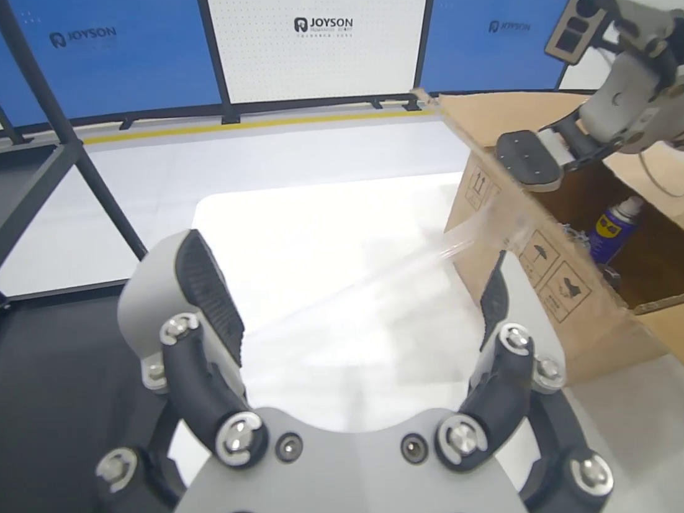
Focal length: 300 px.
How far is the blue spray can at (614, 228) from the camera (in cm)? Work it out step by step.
Real size ≈ 4.2 cm
Edge pixels: (599, 218), (628, 237)
Size in the image = √((628 − 599)² + (237 − 218)²) = 35 px
Distance = focal length × real size ÷ size in the image = 300 × 4.2 ÷ 35 = 36.0 cm
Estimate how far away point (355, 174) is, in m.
1.83
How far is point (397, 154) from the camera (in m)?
2.02
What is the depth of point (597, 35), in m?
0.23
